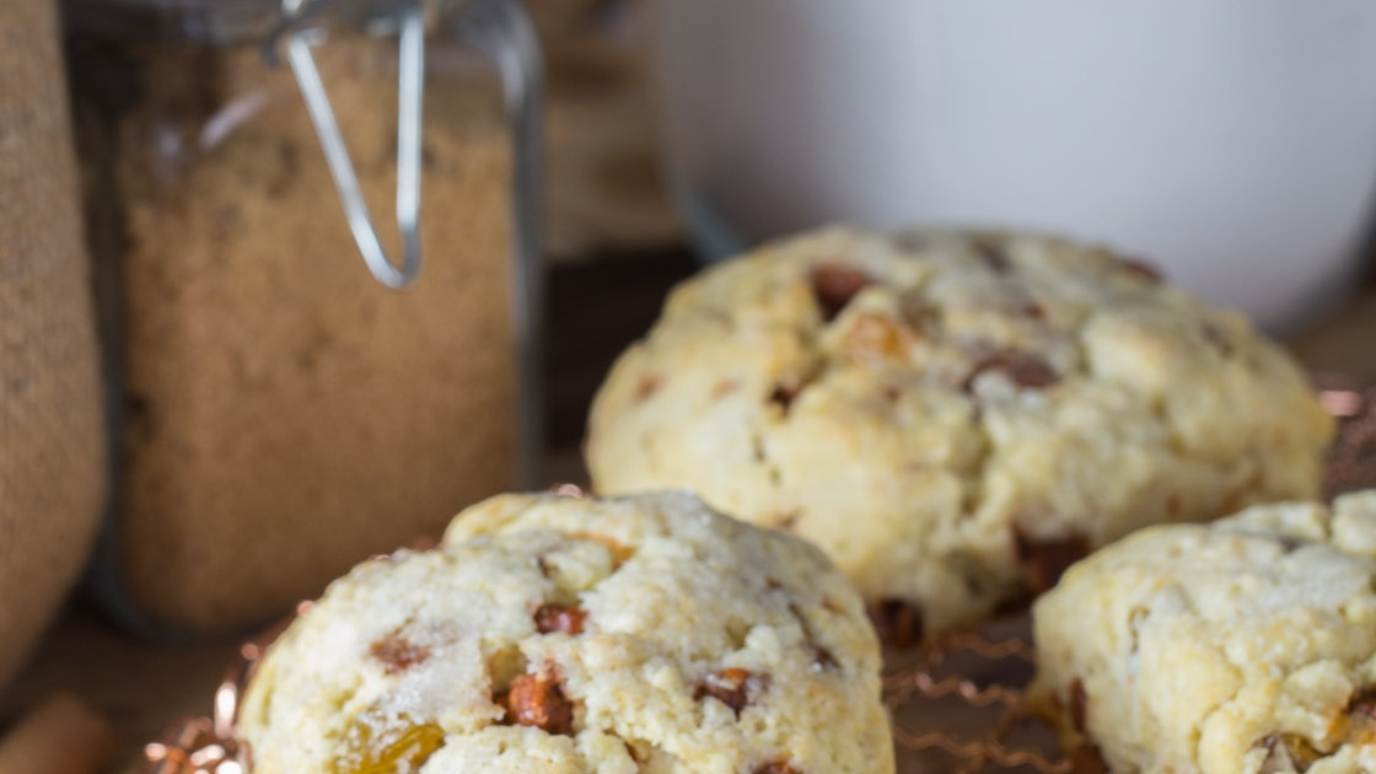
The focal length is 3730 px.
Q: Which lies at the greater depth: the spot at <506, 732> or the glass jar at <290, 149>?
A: The glass jar at <290, 149>
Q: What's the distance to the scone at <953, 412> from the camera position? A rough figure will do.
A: 502 millimetres
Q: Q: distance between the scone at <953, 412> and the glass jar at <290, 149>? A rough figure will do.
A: 104 millimetres
